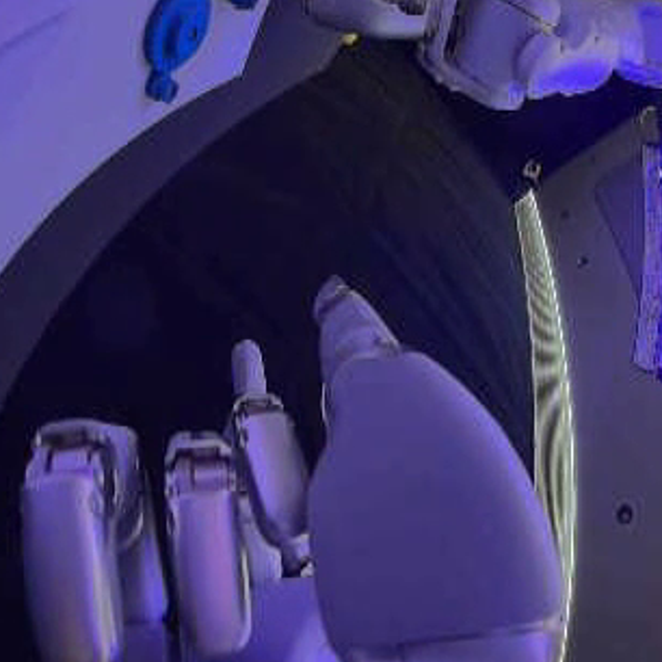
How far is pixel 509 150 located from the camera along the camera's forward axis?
2.101 metres

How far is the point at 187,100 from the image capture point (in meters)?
0.252

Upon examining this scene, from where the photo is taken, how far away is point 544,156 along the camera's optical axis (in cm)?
199.7

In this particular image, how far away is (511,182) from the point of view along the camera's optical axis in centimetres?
225.9

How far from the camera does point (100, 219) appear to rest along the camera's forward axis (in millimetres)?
229

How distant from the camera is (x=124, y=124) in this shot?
7.30 inches

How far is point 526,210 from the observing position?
2173 mm

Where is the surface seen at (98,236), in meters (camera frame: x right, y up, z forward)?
(-0.231, 0.088, 0.239)

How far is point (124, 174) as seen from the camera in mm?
229

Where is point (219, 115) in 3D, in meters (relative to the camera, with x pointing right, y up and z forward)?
(-0.146, 0.240, 0.351)

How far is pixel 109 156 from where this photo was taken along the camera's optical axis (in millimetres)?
190
